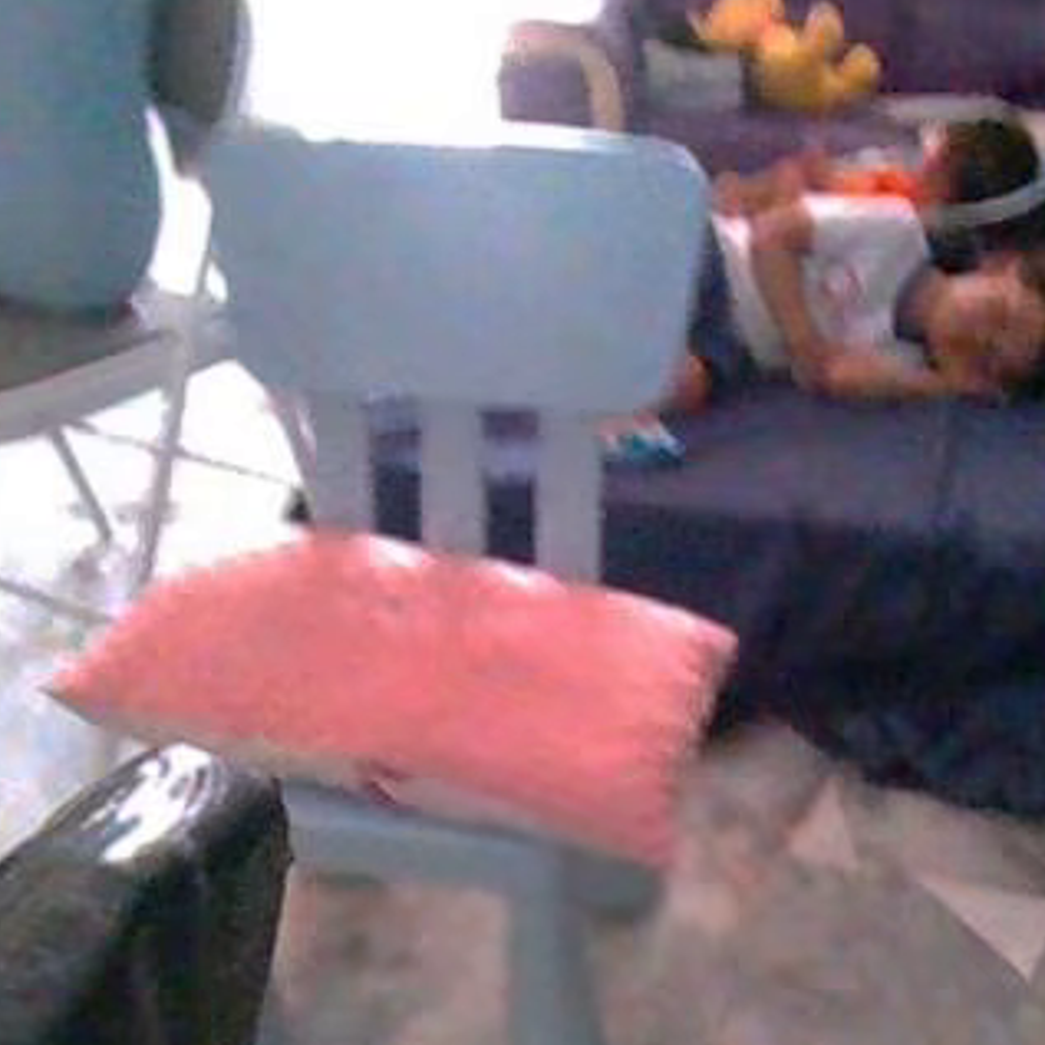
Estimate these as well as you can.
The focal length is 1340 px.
[request] How far does the pillow near 380,667 extend at its longest? Round it.
[reply] 40 centimeters or so.
